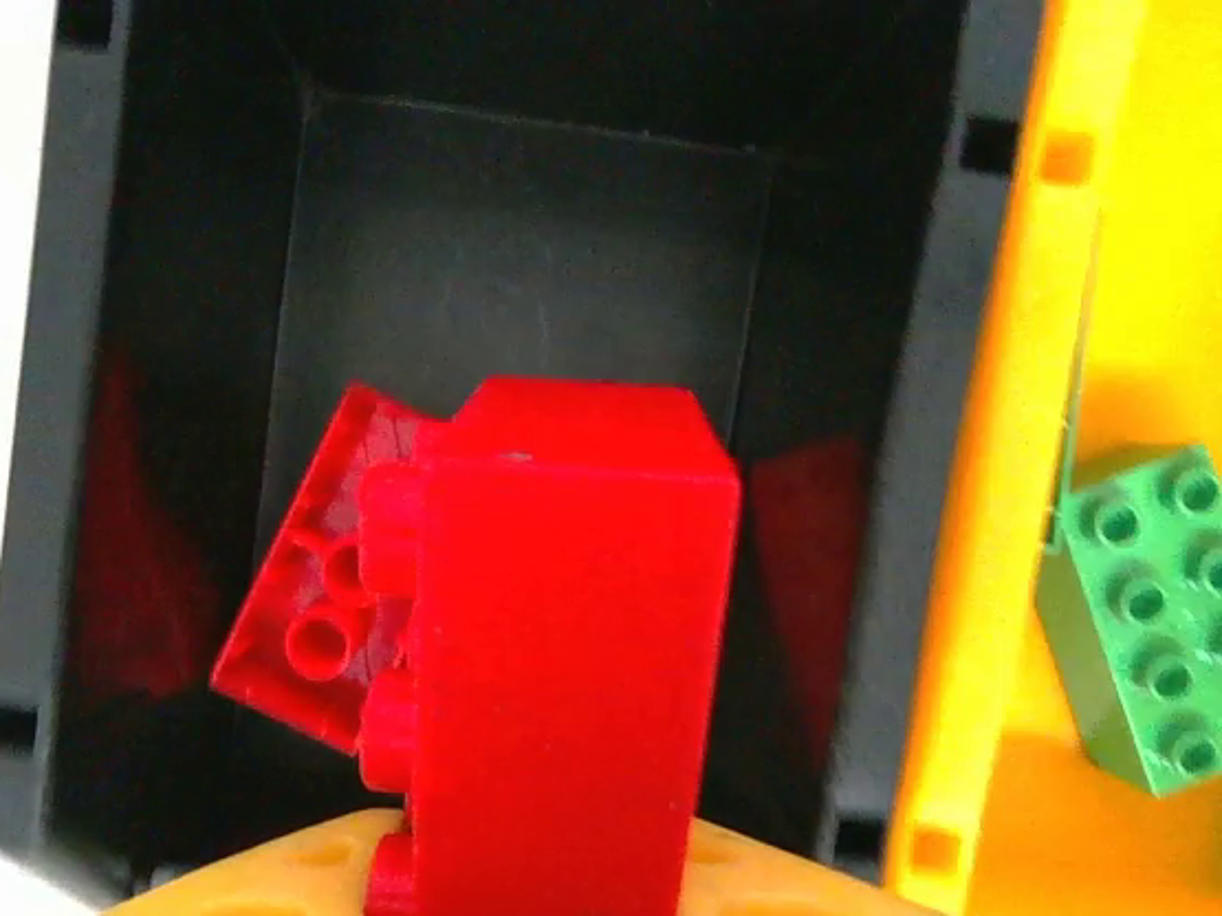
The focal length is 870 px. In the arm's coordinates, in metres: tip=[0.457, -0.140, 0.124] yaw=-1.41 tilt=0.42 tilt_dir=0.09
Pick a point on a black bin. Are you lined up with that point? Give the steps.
Black bin: at (45, 441)
Where the gripper would land: (512, 858)
Gap right in the image ≈ -0.058 m
Gap up in the image ≈ 0.047 m
Image right, in the arm's axes = (cos(yaw), sin(yaw)) = (cos(-1.41), sin(-1.41)) = (0.160, -0.987)
Image up, in the arm's axes = (-sin(yaw), cos(yaw)) = (0.987, 0.160)
Move = gap right · image right + gap up · image up = -0.058 · (0.160, -0.987) + 0.047 · (0.987, 0.160) = (0.037, 0.065) m
New position = tip + move = (0.457, -0.140) + (0.037, 0.065) = (0.494, -0.075) m
Length of the move = √(0.037² + 0.065²) = 0.075 m
Lined up (within 0.02 m)? 0.075 ≥ 0.02, so no
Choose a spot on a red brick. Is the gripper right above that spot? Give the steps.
Red brick: at (571, 663)
Where the gripper would land: (512, 858)
Gap right in the image ≈ 0.003 m
Gap up in the image ≈ 0.028 m
Image right, in the arm's axes = (cos(yaw), sin(yaw)) = (cos(-1.41), sin(-1.41)) = (0.160, -0.987)
Image up, in the arm's axes = (-sin(yaw), cos(yaw)) = (0.987, 0.160)
Move = gap right · image right + gap up · image up = 0.003 · (0.160, -0.987) + 0.028 · (0.987, 0.160) = (0.028, 0.002) m
New position = tip + move = (0.457, -0.140) + (0.028, 0.002) = (0.485, -0.138) m
Length of the move = √(0.028² + 0.002²) = 0.028 m
Lined up (within 0.02 m)? 0.028 ≥ 0.02, so no
